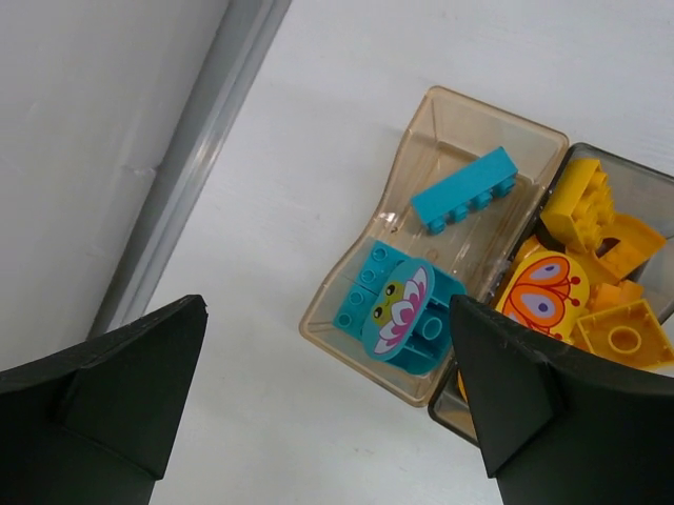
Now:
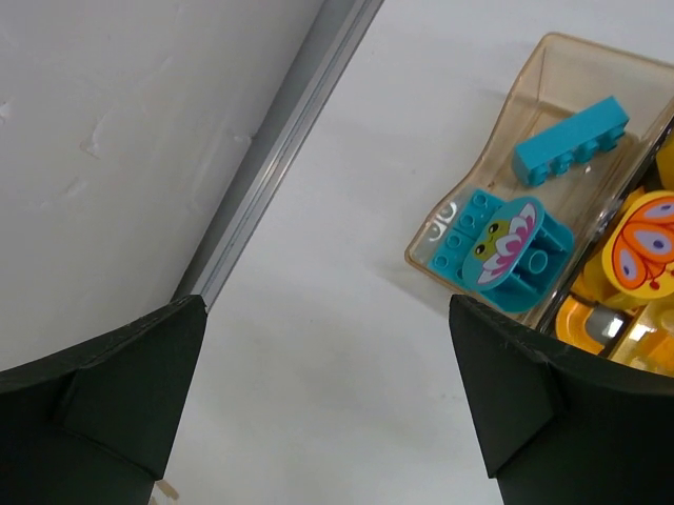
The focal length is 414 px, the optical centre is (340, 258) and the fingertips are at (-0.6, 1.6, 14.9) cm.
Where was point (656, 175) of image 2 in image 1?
[545, 227]
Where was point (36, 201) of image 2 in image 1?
out of view
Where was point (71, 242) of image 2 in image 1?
out of view
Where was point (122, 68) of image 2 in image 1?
out of view
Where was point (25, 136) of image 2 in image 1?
out of view
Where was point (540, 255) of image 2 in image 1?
[434, 321]
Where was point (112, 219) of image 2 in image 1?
out of view
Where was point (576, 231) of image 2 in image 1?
[470, 290]
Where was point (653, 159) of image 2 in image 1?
[539, 216]
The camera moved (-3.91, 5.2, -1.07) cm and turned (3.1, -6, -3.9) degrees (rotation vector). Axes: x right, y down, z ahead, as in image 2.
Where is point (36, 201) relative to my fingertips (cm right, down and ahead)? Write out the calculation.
Match in image 1: out of view, so can't triangulate
Depth ≈ 27.9 cm
Right of the camera ≈ -20.8 cm
Down from the camera ≈ -3.9 cm
Offset = (right, down, depth) - fingertips = (-20.8, -3.9, 27.9) - (-0.6, 1.6, 14.9) = (-20.2, -5.5, 13.0) cm
Is that point where the fingertips would close? no
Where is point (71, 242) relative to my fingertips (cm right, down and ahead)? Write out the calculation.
Match in image 1: out of view, so can't triangulate
Depth ≈ 31.3 cm
Right of the camera ≈ -20.6 cm
Down from the camera ≈ -1.2 cm
Offset = (right, down, depth) - fingertips = (-20.6, -1.2, 31.3) - (-0.6, 1.6, 14.9) = (-20.0, -2.8, 16.4) cm
Is that point where the fingertips would close? no
